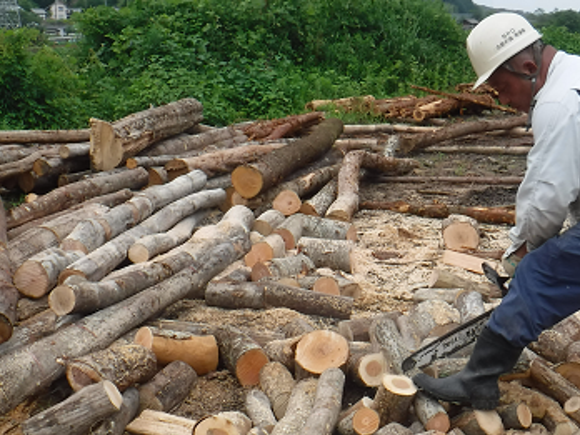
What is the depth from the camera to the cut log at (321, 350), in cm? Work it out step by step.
Edge pixels: (294, 352), (349, 352)
Real size across the view ≈ 30.3 cm
Apparent size = 349 - 294 = 55 px
Focal length ≈ 710 px
Distance = focal length * real size / apparent size = 710 * 30.3 / 55 = 391.1 cm
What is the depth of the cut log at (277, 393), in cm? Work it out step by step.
Edge pixels: (262, 368), (285, 411)
Real size across the view ≈ 26.9 cm
Apparent size = sqrt((285 - 262)^2 + (411 - 368)^2) = 49 px
Distance = focal length * real size / apparent size = 710 * 26.9 / 49 = 389.8 cm
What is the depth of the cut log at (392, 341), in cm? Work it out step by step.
Edge pixels: (374, 318), (402, 372)
Real size across the view ≈ 34.4 cm
Apparent size = sqrt((402 - 374)^2 + (372 - 318)^2) = 61 px
Distance = focal length * real size / apparent size = 710 * 34.4 / 61 = 400.4 cm
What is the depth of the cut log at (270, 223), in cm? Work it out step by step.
Edge pixels: (255, 231), (278, 211)
Real size across the view ≈ 28.9 cm
Apparent size = sqrt((278 - 255)^2 + (231 - 211)^2) = 30 px
Distance = focal length * real size / apparent size = 710 * 28.9 / 30 = 684.0 cm
